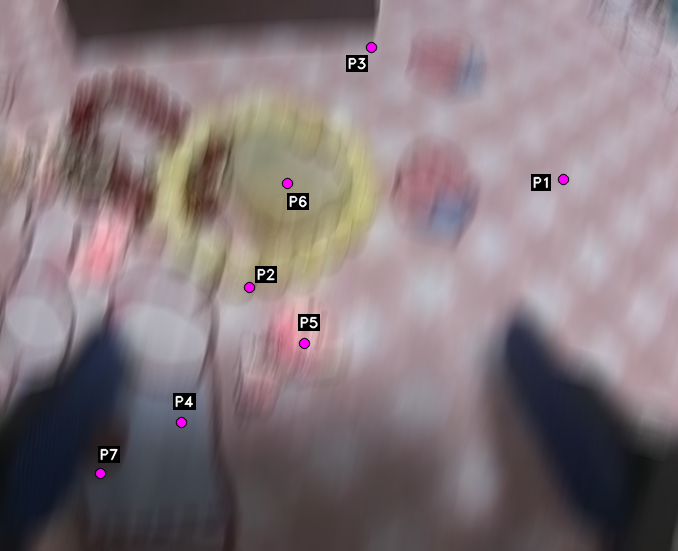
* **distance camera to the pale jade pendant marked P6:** 15.2 centimetres
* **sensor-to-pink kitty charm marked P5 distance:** 13.0 centimetres
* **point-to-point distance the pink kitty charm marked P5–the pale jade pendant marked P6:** 5.1 centimetres
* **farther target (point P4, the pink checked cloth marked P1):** the pink checked cloth marked P1
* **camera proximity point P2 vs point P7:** point P7
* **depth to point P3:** 19.8 centimetres
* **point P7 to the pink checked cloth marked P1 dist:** 16.8 centimetres
